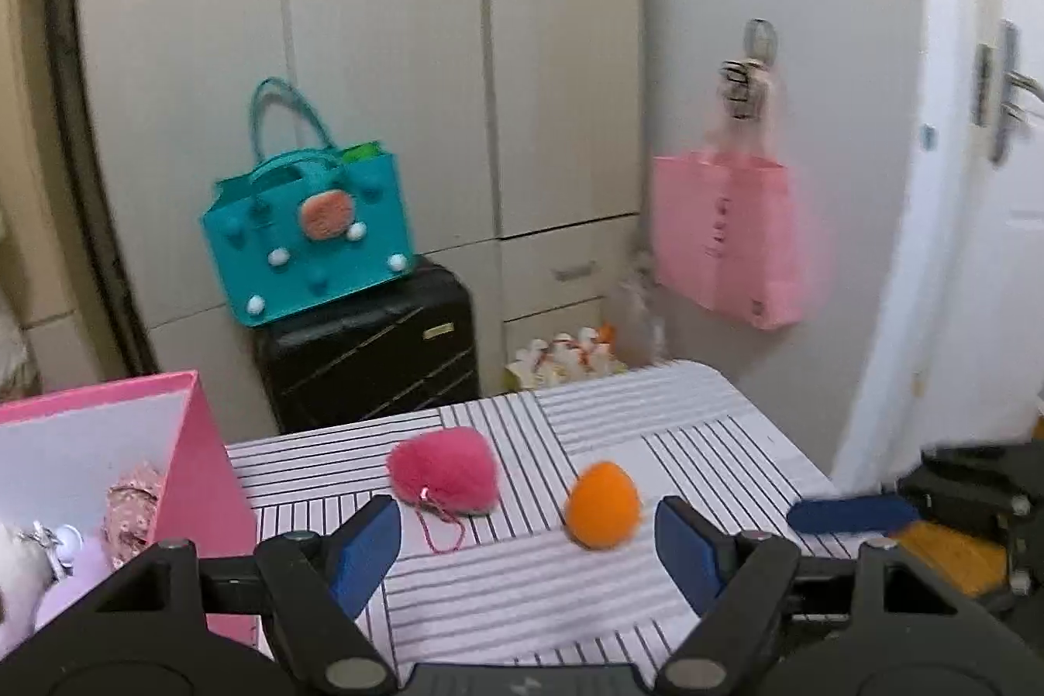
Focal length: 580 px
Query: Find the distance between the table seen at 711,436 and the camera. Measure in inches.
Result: 15.1
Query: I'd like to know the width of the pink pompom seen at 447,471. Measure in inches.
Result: 2.5
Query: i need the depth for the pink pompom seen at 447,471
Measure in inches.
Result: 12.3
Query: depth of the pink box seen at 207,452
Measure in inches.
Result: 10.0
